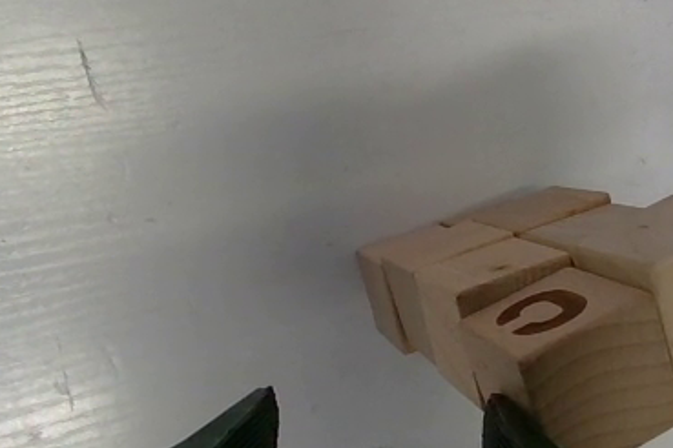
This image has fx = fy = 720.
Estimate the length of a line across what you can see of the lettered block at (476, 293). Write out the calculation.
Actual size ≈ 3.7 cm
Edge pixels: (434, 363), (511, 239)
Apparent size = sqrt((511 - 434)^2 + (363 - 239)^2) = 146 px
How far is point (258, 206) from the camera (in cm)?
22.4
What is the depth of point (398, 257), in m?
0.202
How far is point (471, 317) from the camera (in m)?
0.153
